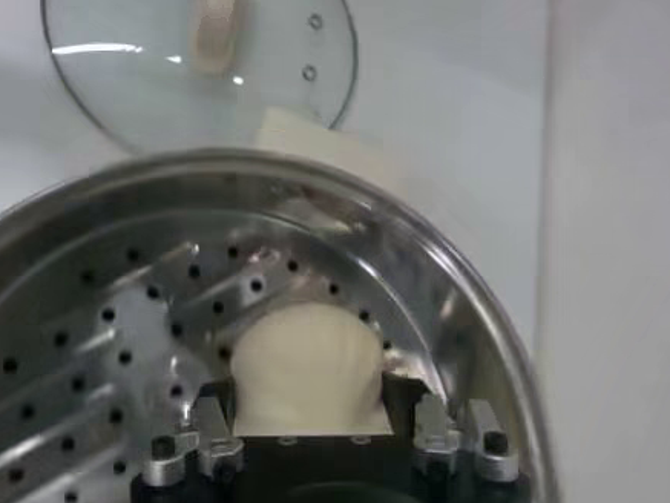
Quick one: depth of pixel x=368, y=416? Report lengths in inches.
8.8in, roughly.
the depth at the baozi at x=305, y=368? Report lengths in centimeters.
Approximately 22.3cm.
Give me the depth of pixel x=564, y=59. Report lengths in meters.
Around 0.610m.
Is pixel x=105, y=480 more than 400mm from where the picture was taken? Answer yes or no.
No.
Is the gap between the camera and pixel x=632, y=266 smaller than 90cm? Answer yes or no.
Yes.
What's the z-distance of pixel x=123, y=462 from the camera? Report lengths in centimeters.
Somewhere near 23.6cm.
